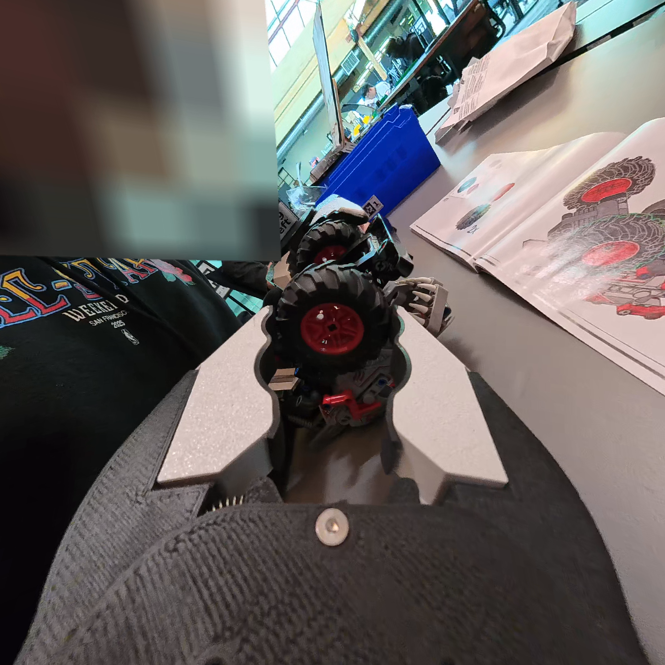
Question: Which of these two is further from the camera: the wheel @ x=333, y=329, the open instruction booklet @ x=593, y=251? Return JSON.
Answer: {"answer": "open instruction booklet"}

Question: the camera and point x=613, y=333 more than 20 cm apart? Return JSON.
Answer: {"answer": false}

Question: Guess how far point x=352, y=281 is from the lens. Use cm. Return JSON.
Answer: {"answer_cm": 12.0}

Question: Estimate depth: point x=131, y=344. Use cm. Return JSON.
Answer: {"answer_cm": 22.7}

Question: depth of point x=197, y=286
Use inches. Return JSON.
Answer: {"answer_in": 12.9}

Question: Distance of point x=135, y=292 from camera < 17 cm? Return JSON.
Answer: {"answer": false}

